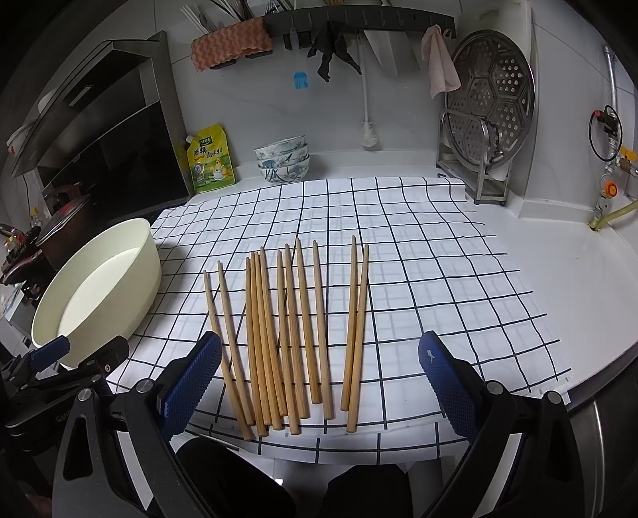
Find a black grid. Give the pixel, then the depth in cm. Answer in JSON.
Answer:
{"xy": [439, 279], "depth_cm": 26.4}

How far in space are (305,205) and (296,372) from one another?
12.19 inches

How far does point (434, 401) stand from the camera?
16.4 centimetres

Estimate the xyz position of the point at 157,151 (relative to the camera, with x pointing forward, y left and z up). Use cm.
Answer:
(47.4, 42.1, 31.1)

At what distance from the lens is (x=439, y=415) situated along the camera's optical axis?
0.504 feet

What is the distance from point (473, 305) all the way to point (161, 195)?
29.30 inches

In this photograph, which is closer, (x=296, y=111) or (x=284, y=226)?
(x=284, y=226)

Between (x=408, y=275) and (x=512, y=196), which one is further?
(x=512, y=196)

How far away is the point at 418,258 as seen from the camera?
29.6 cm

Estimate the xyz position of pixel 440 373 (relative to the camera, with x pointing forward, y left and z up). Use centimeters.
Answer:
(8.4, -4.8, -4.1)

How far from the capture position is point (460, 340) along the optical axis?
0.664 feet

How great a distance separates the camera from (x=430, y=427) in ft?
0.487

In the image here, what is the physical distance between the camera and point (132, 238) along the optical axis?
357 mm

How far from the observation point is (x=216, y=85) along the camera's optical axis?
1.437 feet

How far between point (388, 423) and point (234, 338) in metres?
0.168

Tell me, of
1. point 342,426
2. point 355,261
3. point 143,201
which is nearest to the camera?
point 342,426

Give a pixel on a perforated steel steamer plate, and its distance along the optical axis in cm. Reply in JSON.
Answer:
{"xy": [489, 96], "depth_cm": 27.3}

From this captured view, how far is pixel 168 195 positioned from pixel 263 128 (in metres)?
0.319

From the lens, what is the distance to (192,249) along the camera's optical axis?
1.238 ft

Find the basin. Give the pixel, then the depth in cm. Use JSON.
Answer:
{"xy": [140, 275], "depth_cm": 24.5}
